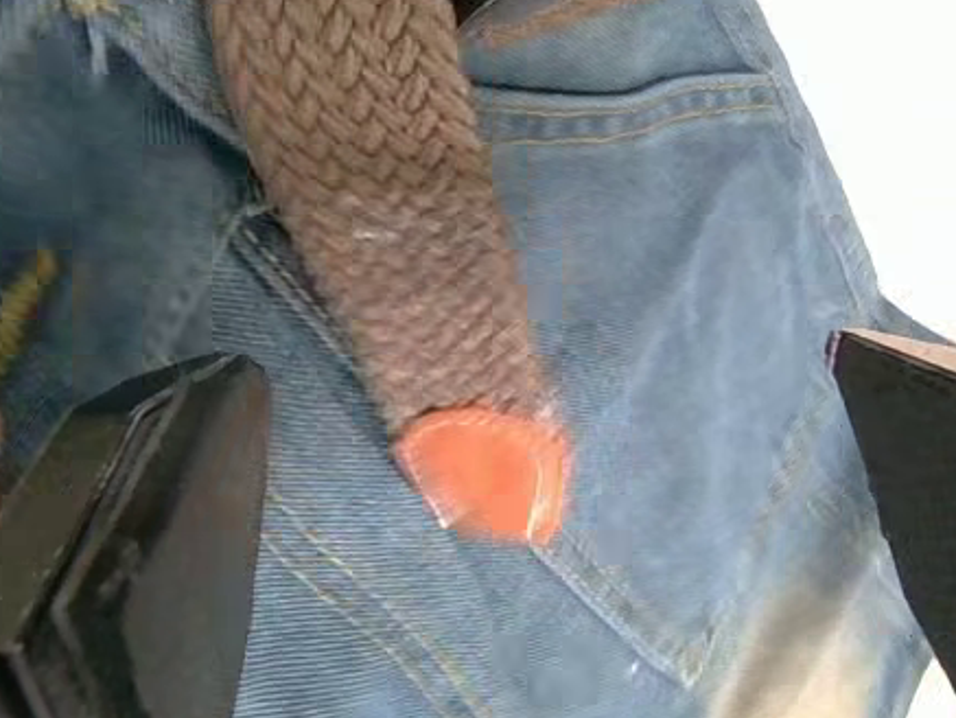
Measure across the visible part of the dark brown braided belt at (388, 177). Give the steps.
Actual size ≈ 3.0 cm
Endpoints: (273, 202), (487, 156)
Size in the image = √((487 − 273)² + (202 − 156)²) = 219 px
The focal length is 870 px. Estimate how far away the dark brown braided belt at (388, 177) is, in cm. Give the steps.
Depth = focal length × actual size / size in the image = 870 × 3.0 / 219 = 11.9 cm
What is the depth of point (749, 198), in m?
0.235
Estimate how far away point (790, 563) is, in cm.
29.0
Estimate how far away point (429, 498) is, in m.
0.158
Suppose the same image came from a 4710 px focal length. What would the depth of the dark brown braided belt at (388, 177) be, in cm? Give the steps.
Depth = focal length × actual size / size in the image = 4710 × 3.0 / 219 = 64.5 cm
